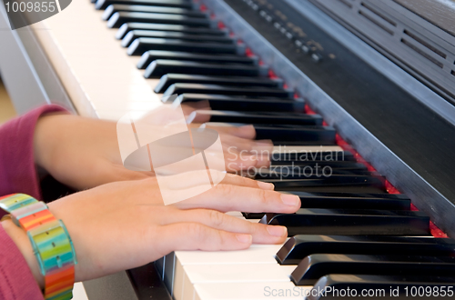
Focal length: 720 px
What distance separates the white piano key @ <237, 273> from the camera?

336mm

For the surface at <288, 155> and the black piano key @ <349, 223>, whose distance to the camera is larger?

the surface at <288, 155>

What distance separates the surface at <268, 121> from the camera?

479mm

how far is it the black piano key @ <349, 223> to the surface at <380, 183>

59mm

Is distance camera to the surface at <360, 165> smaller than 270mm? Return a boolean.

false

